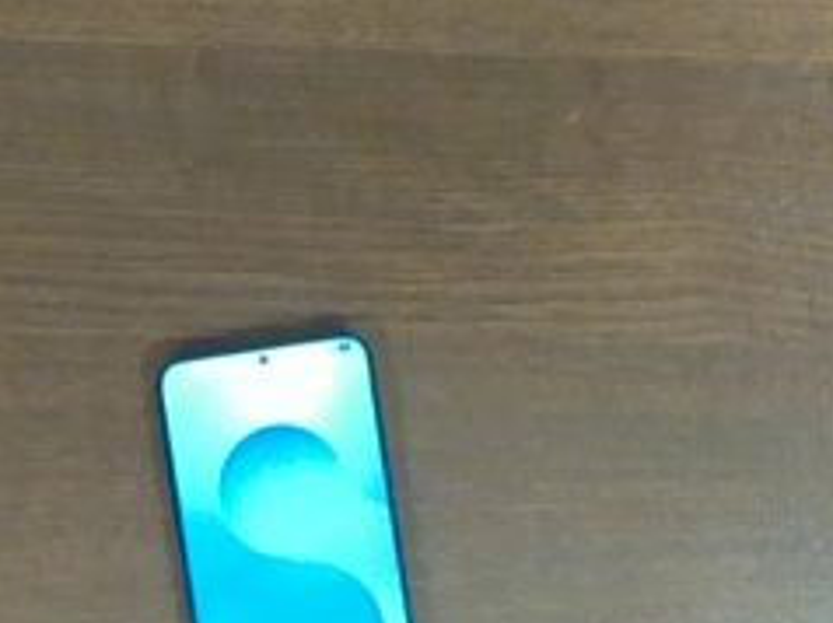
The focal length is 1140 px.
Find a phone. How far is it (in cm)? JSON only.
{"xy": [278, 453], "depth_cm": 39.3}
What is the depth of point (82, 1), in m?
0.40
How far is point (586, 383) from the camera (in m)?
0.42
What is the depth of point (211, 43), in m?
0.41
